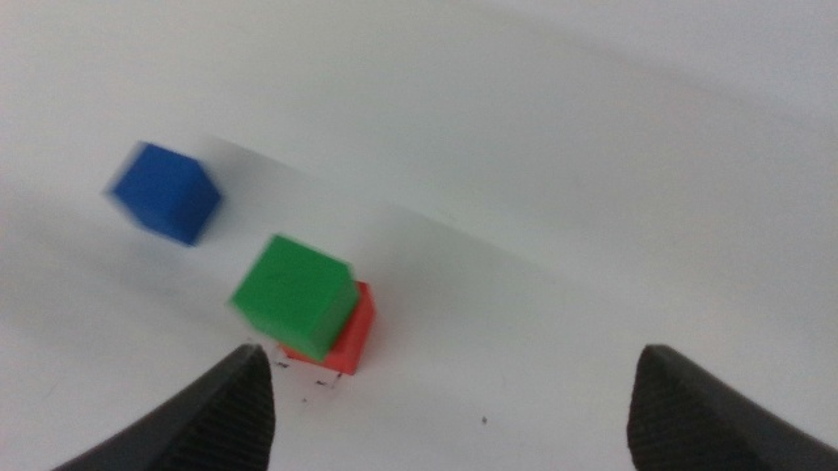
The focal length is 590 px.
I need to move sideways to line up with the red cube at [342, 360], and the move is 0.06 metres to the left.
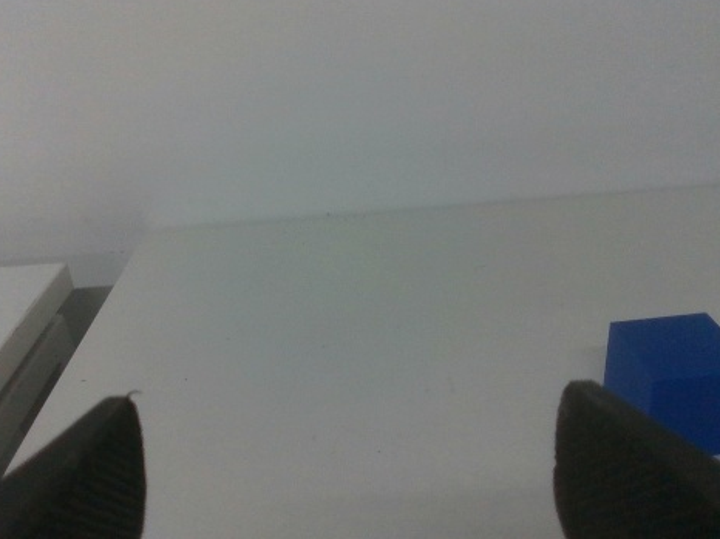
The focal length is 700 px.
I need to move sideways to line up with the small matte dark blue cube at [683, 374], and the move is 0.16 metres to the right.
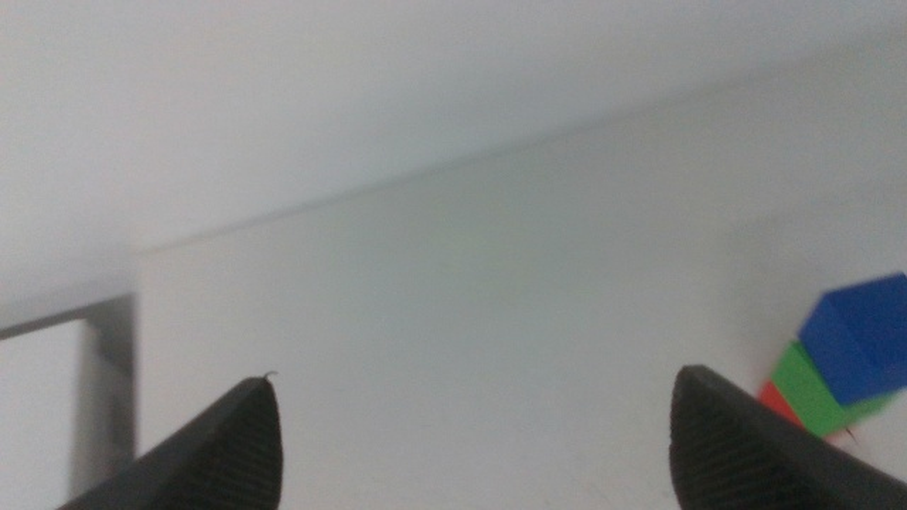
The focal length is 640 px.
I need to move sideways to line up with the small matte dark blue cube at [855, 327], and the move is 0.22 metres to the right.
